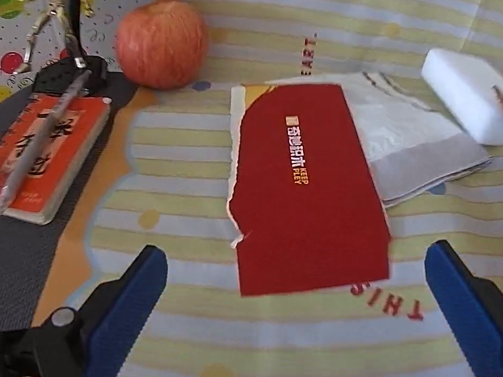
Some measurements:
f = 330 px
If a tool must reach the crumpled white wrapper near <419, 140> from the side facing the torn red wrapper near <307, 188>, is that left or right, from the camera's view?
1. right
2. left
2.
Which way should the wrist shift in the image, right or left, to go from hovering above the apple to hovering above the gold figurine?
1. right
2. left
2.
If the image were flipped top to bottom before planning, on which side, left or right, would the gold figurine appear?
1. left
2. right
1.
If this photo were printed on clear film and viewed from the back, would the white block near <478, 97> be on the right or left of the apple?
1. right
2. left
2.
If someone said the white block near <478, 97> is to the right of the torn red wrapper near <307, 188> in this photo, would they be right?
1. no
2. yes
2.
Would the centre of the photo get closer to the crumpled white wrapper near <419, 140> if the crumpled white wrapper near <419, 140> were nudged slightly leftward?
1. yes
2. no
1.
